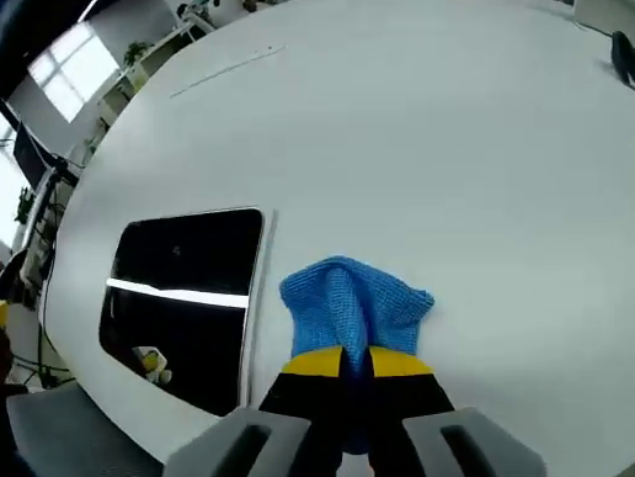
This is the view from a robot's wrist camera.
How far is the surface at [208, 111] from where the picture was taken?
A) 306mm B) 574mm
A) 306mm
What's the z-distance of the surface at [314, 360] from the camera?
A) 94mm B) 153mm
A) 94mm
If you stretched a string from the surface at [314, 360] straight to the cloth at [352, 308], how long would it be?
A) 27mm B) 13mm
A) 27mm
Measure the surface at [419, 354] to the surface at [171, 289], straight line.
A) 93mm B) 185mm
B) 185mm
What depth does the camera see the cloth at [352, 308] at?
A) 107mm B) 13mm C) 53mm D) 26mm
A) 107mm
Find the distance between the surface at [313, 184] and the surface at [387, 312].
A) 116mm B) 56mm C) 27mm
A) 116mm
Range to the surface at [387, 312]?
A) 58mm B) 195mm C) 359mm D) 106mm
D) 106mm
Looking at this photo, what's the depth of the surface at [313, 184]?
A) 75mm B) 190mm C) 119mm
B) 190mm
